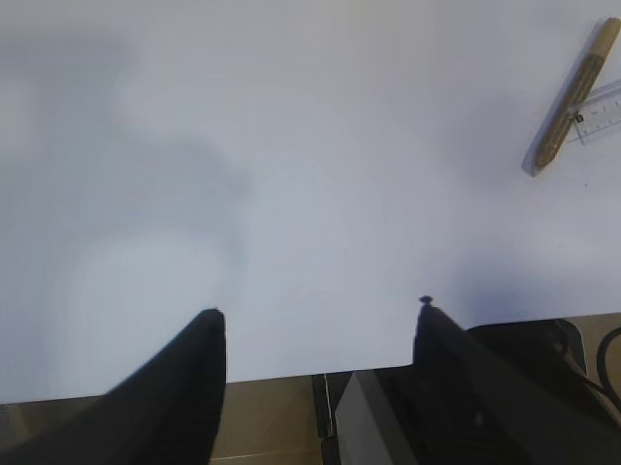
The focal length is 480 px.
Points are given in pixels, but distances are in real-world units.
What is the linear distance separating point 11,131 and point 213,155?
148 mm

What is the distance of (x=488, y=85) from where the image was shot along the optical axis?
360mm

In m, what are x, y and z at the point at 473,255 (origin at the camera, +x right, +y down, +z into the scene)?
(0.121, 0.029, 0.357)

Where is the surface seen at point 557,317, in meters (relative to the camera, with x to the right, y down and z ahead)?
(0.184, 0.075, 0.358)

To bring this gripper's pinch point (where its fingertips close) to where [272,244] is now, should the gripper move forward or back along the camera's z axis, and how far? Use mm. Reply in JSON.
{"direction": "forward", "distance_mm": 234}

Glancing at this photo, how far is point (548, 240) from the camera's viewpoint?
359 millimetres

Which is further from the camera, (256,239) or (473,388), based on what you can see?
(256,239)

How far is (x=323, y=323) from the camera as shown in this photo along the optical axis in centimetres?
35.4

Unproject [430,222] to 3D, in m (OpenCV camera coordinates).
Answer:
(0.090, 0.004, 0.357)

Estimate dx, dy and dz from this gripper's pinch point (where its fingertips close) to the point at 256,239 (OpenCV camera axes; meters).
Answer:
(-0.042, -0.015, 0.233)

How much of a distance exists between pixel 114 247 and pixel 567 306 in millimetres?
337

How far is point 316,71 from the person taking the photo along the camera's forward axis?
0.358 m

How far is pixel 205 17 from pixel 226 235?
16.3 cm

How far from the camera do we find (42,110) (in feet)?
1.156

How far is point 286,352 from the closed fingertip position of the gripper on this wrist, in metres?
0.243

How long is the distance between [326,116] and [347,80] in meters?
0.031

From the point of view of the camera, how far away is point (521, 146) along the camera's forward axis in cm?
36.0

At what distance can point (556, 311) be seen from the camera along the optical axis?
358 millimetres

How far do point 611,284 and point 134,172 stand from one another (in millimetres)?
364

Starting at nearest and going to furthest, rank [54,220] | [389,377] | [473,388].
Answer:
1. [473,388]
2. [54,220]
3. [389,377]

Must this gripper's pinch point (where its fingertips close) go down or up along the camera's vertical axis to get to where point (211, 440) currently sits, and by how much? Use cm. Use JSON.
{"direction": "down", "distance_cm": 1.8}

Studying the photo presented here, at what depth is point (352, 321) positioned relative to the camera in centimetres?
35.4

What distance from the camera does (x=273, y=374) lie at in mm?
352

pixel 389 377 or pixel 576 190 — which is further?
pixel 389 377

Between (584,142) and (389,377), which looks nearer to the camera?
(584,142)

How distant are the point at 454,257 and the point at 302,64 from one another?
0.184 m

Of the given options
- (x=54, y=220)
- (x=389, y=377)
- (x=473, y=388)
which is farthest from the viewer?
(x=389, y=377)
